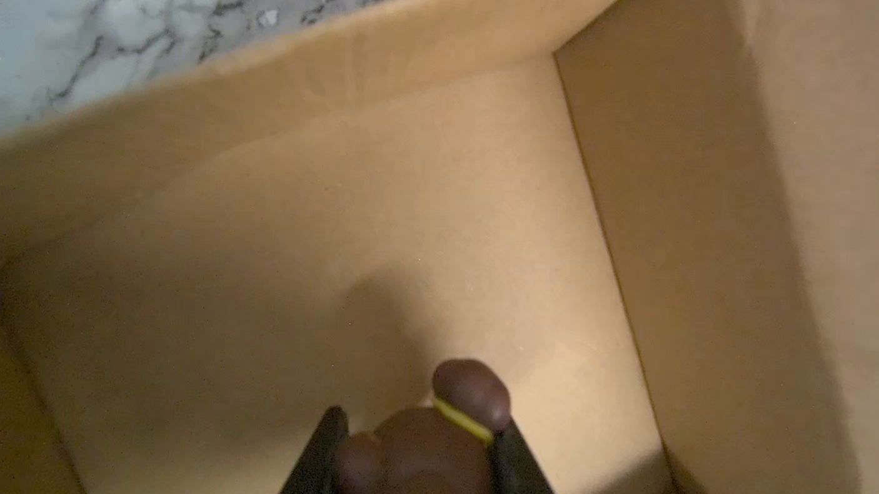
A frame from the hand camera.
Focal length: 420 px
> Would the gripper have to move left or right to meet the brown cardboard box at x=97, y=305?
Left.
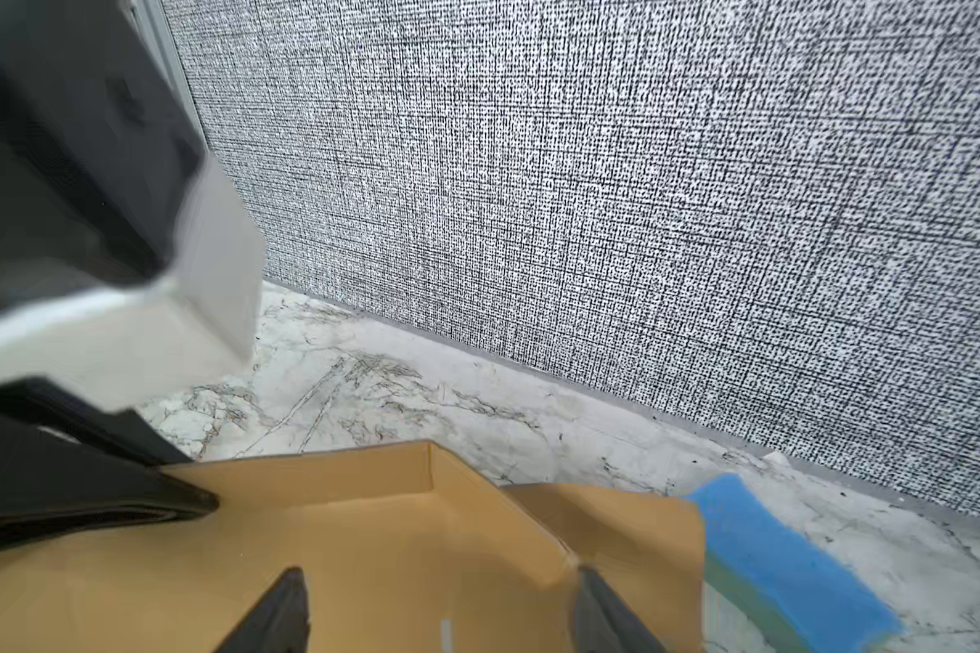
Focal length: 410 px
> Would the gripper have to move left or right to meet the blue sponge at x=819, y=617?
Right.
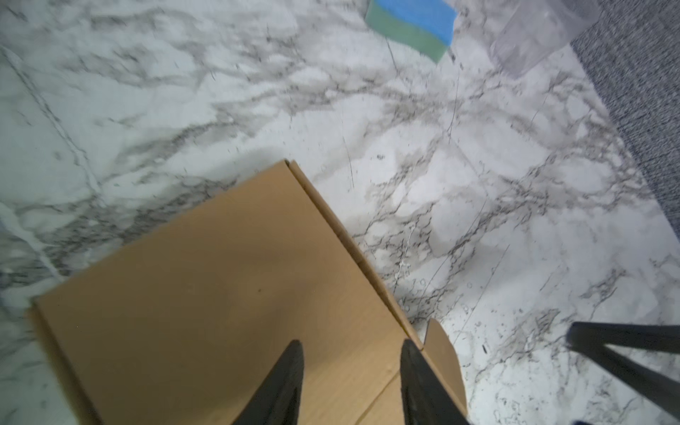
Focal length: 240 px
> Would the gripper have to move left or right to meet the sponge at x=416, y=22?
Right.
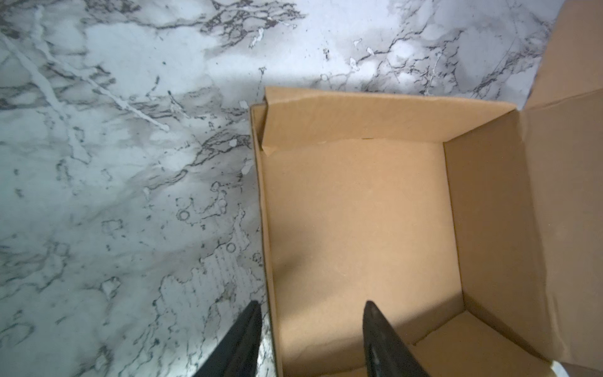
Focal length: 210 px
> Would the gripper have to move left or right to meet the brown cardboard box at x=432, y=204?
Right.
